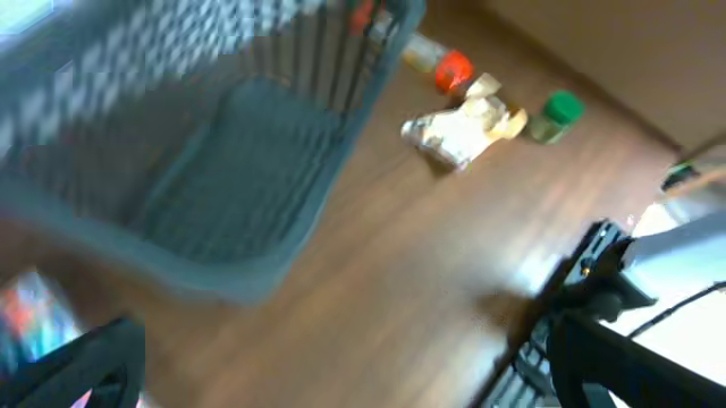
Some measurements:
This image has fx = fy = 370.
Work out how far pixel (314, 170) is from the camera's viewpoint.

60 cm

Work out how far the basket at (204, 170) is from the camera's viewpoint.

56 cm

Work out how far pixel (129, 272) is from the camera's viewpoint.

50 cm

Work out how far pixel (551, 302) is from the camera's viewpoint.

57 cm

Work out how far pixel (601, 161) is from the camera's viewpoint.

76 cm

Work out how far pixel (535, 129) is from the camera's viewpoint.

74 cm

